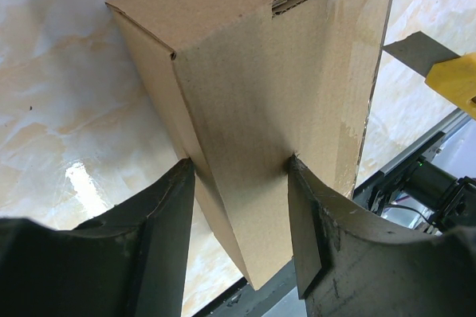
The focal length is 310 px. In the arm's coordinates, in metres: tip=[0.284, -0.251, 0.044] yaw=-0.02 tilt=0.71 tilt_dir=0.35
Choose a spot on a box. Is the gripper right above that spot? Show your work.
Box: pixel (274, 79)
Spot straight below the gripper: (240, 167)
Gap right in the image ≈ -0.002 m
Gap up in the image ≈ 0.056 m
Image right, in the arm's axes = (cos(yaw), sin(yaw)) = (cos(-0.02), sin(-0.02)) = (1.000, -0.020)
Image up, in the arm's axes = (-sin(yaw), cos(yaw)) = (0.020, 1.000)
Move = gap right × image right + gap up × image up = -0.002 × (1.000, -0.020) + 0.056 × (0.020, 1.000) = (-0.001, 0.056) m
Target = tip + move = (0.284, -0.251) + (-0.001, 0.056) = (0.283, -0.195) m
Length of the move = √((-0.001)² + 0.056²) = 0.056 m
Lined up (within 0.02 m)? 0.056 ≥ 0.02, so no
